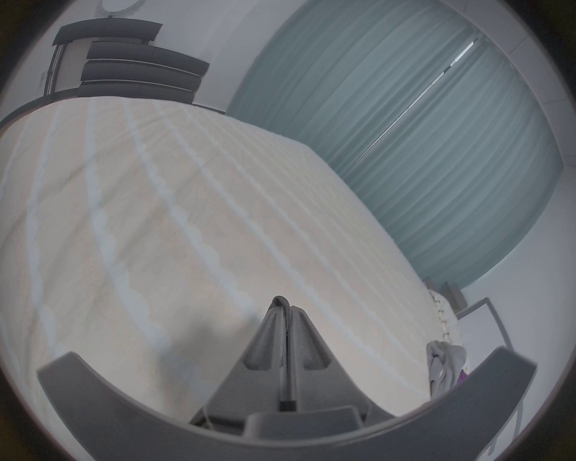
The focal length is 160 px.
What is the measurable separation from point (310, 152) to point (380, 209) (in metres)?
0.771

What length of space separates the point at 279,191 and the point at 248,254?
0.585 feet

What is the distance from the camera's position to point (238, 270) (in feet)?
0.498

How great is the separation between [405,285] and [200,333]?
2.285 feet

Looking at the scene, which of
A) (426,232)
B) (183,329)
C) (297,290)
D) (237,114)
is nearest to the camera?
(183,329)

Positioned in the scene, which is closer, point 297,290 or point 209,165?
point 297,290

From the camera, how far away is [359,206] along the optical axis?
786 millimetres

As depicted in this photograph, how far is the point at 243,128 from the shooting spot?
0.449 metres

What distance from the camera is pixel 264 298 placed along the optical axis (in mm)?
149

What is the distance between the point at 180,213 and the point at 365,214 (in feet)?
2.668

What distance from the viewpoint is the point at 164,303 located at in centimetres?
9.2

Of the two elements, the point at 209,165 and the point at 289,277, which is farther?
the point at 209,165

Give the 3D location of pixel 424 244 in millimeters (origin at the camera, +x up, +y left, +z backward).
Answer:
(-125, -1200, -1089)

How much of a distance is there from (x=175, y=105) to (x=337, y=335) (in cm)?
59.2

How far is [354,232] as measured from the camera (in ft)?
1.490

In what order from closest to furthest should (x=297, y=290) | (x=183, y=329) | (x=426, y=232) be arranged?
(x=183, y=329), (x=297, y=290), (x=426, y=232)

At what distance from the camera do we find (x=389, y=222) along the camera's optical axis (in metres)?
1.194

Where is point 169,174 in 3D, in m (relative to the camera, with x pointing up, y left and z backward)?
(0.072, 0.151, -0.162)

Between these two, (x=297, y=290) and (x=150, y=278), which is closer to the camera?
(x=150, y=278)

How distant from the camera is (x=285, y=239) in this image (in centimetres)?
22.9

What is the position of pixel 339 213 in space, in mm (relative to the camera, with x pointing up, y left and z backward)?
(55, -166, -477)

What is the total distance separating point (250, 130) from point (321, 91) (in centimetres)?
113.6

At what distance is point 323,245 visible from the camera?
0.285 m
